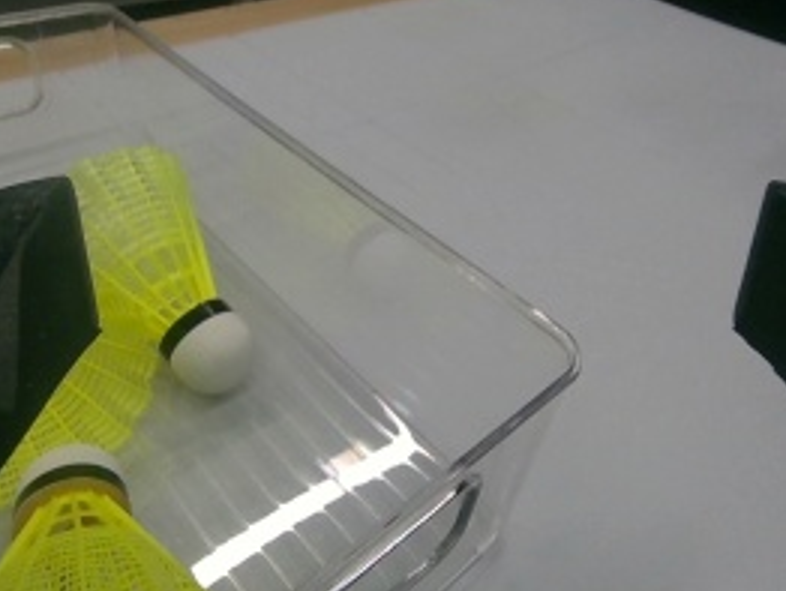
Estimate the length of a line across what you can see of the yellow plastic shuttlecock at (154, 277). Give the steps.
Physical size ≈ 8.4 cm
Edges: (105, 158), (201, 391)
Apparent size = √((201 − 105)² + (391 − 158)²) = 252 px
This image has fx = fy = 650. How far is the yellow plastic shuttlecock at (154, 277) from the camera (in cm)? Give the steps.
Depth = focal length × physical size / apparent size = 650 × 8.4 / 252 = 21.7 cm
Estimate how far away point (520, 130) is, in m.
0.397
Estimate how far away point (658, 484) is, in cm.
21.0
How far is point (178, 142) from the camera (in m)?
0.268
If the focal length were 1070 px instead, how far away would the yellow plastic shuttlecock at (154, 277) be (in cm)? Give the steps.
Depth = focal length × physical size / apparent size = 1070 × 8.4 / 252 = 35.7 cm
